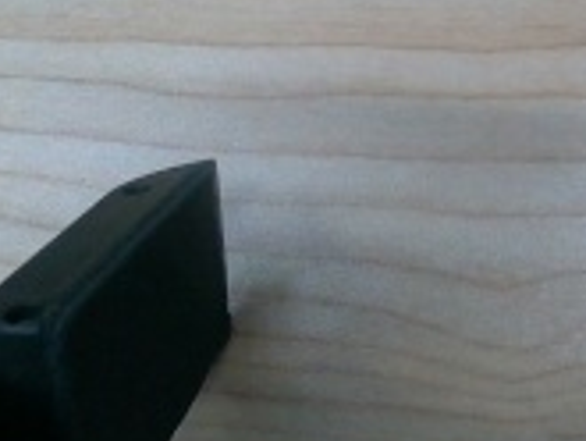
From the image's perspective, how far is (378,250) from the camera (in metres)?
0.120

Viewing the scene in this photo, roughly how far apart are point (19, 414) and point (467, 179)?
2.94 inches

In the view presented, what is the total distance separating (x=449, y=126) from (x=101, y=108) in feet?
0.191

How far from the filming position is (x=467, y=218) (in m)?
0.118

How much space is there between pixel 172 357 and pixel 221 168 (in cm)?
5.0

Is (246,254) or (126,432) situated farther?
(246,254)

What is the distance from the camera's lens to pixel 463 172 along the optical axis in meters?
0.121

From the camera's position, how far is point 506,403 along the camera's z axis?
0.109 m

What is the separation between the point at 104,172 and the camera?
0.133 metres

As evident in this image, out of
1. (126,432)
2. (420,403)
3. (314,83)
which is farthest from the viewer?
(314,83)

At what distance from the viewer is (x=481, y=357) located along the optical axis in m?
0.112

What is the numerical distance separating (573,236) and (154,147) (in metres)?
0.069

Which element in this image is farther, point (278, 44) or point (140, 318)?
point (278, 44)

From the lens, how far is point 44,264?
0.075 metres

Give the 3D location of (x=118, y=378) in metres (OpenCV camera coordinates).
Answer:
(-0.015, 0.014, 0.074)

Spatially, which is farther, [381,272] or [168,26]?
[168,26]

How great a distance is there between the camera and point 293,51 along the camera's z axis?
0.134 meters

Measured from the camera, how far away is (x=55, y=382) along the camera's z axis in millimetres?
66

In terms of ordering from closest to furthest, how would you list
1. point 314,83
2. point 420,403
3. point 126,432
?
point 126,432
point 420,403
point 314,83

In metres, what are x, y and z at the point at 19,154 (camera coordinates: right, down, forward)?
(-0.043, -0.011, 0.137)

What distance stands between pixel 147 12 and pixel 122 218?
72 millimetres

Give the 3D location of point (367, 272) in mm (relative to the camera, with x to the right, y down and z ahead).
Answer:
(12, 8, 119)
